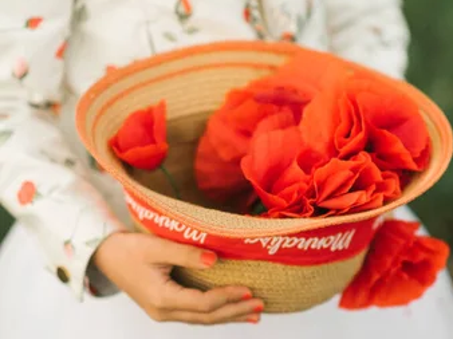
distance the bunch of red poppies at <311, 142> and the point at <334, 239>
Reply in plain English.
My estimate is 6.4 centimeters.
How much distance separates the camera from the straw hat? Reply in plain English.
About 77.9 centimeters.
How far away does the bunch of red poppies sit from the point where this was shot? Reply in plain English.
The camera is 80.9 centimeters from the bunch of red poppies.
